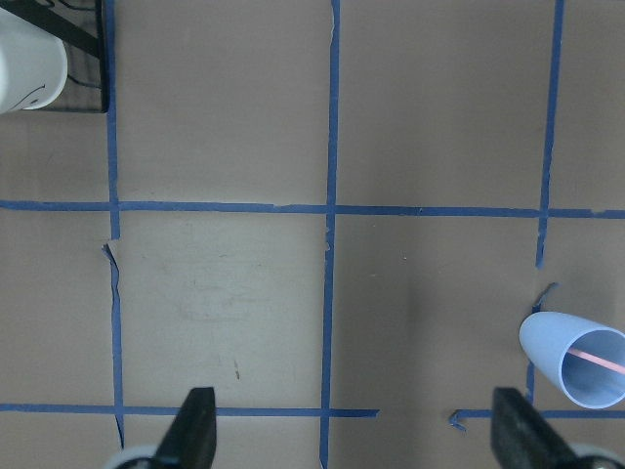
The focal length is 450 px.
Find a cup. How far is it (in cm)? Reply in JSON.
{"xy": [548, 334], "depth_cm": 46.3}
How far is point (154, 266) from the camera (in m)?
0.511
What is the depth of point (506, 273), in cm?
52.0
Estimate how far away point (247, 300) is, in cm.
51.8
